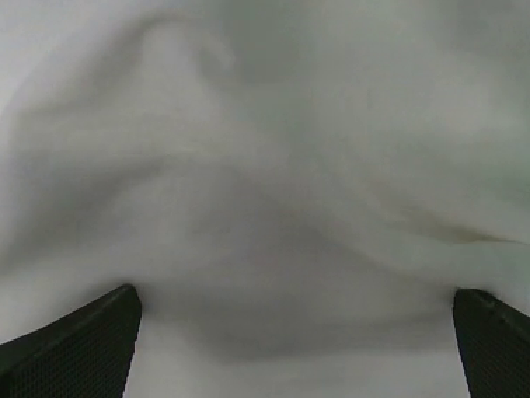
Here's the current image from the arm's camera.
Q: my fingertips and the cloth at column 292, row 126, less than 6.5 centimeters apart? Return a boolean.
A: True
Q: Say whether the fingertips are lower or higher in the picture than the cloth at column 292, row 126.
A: Lower
